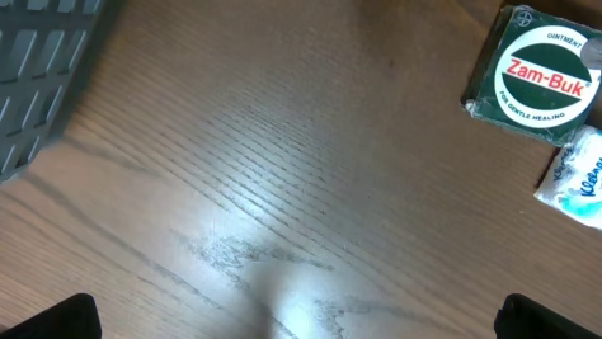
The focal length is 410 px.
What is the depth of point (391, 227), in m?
0.289
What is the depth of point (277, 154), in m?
0.286
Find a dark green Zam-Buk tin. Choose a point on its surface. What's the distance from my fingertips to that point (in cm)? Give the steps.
Where the fingertips would meet: pixel (289, 319), depth ≈ 9.5 cm
Dark green Zam-Buk tin: pixel (549, 57), depth ≈ 22.6 cm
Forward = object depth − fingertip depth = 22.6 − 9.5 = 13.1 cm
Right of the fingertips ≈ 14.2 cm
Down from the fingertips ≈ -9.8 cm
Straight-line distance = √(forward² + right² + down²) = √(13.1² + 14.2² + (-9.8)²) = 21.7 cm
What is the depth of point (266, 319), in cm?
32.2
